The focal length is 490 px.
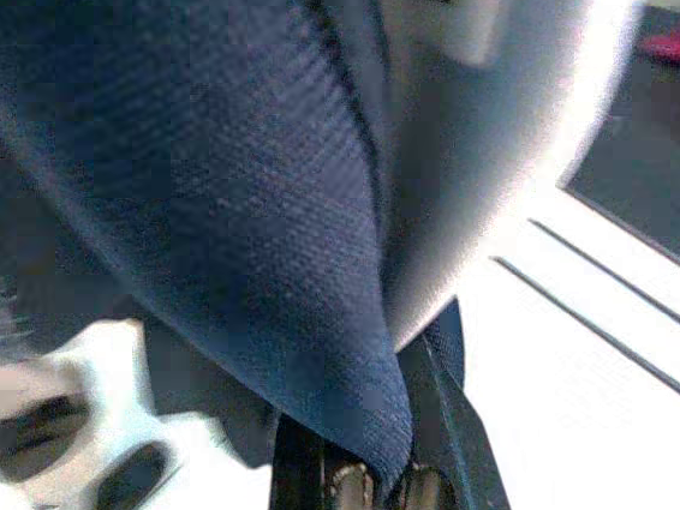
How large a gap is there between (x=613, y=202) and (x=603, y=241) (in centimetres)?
10.8

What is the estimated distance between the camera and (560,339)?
2.727 feet

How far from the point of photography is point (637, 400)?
31.03 inches

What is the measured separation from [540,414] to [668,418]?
0.677 feet

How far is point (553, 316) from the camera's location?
0.850 m

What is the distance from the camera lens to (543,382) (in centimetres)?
79.1

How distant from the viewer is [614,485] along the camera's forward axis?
0.723 m

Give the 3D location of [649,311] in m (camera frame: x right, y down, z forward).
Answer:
(0.545, 0.099, 0.860)

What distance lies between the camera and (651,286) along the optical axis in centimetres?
88.8

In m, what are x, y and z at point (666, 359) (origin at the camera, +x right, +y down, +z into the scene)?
(0.545, 0.175, 0.818)

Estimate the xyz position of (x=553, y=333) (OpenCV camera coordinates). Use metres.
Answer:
(0.366, 0.134, 0.835)

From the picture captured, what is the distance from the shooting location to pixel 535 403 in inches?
30.45

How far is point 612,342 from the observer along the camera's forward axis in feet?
2.731

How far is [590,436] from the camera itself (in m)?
0.755
